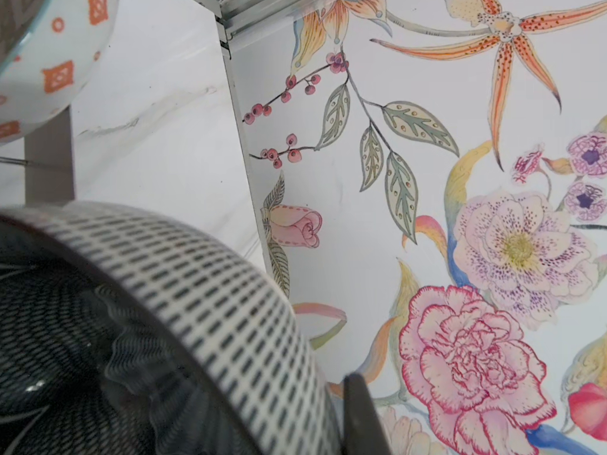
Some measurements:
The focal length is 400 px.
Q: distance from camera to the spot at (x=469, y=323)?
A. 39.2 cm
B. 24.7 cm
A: A.
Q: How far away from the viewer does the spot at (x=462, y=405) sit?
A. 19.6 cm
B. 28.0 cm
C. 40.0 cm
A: C.
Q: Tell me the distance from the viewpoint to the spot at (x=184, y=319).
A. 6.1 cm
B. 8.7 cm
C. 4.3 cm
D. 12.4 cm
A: A.
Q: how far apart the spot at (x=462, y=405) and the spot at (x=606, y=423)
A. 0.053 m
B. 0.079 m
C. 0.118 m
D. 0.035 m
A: C.
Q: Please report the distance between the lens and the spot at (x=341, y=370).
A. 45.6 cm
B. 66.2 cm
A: A.
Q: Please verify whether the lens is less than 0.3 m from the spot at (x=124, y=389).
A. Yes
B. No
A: A.
